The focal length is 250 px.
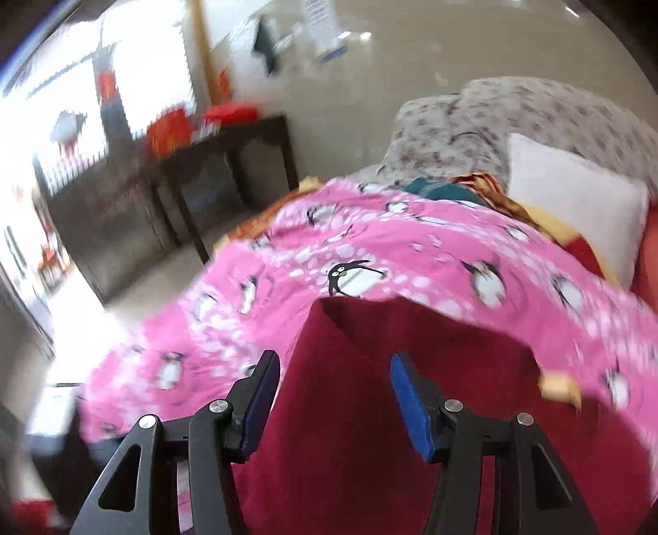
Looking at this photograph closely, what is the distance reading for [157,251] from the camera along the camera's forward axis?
184.8 cm

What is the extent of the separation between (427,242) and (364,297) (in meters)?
0.085

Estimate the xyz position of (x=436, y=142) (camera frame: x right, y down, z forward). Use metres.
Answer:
(0.298, -0.361, 0.614)

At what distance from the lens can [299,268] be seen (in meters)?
0.253

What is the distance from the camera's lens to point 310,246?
0.949 ft

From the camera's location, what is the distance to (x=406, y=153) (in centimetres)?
70.7

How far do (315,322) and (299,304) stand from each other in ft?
0.208

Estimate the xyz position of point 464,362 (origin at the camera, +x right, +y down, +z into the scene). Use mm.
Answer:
(88, 60, 140)

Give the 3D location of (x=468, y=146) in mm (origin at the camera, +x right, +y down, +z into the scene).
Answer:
(366, -332, 552)

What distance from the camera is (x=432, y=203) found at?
1.208 feet

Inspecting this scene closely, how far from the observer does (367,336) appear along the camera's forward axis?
0.155 m

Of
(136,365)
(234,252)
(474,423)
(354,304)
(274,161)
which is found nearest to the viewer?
(474,423)

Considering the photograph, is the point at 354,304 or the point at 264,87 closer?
the point at 354,304

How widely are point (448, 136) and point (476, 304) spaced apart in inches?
23.76

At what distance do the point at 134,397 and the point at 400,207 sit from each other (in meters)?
0.442

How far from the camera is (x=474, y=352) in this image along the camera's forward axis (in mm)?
143

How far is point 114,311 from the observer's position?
55.59 inches

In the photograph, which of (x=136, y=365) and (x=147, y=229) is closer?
(x=136, y=365)

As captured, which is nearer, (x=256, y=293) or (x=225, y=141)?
(x=256, y=293)

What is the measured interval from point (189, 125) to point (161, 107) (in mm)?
656

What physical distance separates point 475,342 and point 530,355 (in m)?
0.051

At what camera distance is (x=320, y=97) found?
1.162 metres

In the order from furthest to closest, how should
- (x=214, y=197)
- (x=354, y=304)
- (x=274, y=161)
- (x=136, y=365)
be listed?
(x=214, y=197), (x=274, y=161), (x=136, y=365), (x=354, y=304)
